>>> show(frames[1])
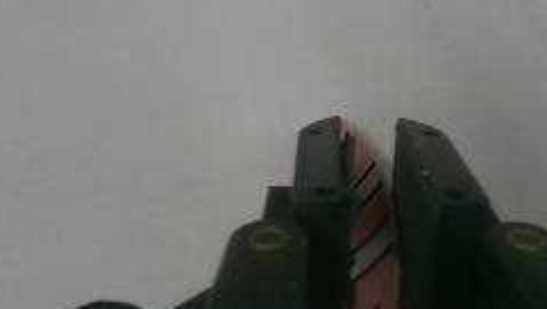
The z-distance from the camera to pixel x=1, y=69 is six inches.
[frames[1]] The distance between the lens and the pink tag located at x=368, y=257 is four inches.
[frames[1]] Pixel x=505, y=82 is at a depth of five inches.
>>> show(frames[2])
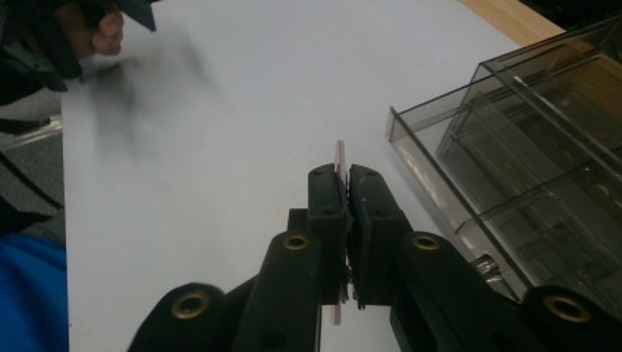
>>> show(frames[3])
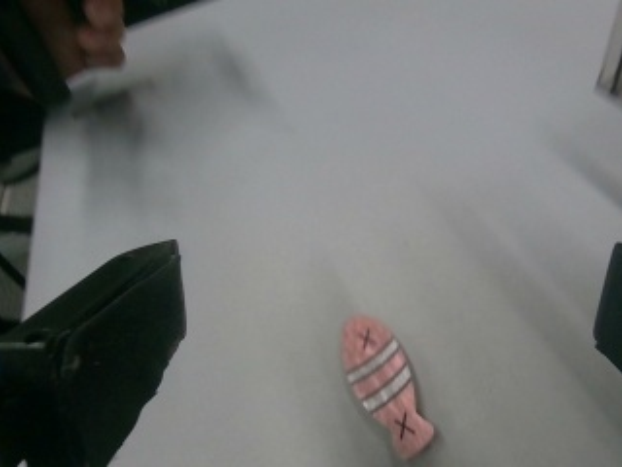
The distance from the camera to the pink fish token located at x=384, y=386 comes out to six inches.
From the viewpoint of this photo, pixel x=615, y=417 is five inches away.
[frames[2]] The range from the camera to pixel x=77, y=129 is thirteen inches.
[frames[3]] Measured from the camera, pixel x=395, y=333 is seven inches away.
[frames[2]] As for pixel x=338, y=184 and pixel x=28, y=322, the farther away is pixel x=28, y=322.
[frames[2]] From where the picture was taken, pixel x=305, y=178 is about eleven inches away.
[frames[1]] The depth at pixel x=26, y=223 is five inches.
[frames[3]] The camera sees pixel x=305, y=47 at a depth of thirteen inches.
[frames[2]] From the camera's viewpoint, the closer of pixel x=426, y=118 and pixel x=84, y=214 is pixel x=426, y=118.
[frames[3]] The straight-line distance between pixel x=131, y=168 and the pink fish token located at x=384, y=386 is nine inches.
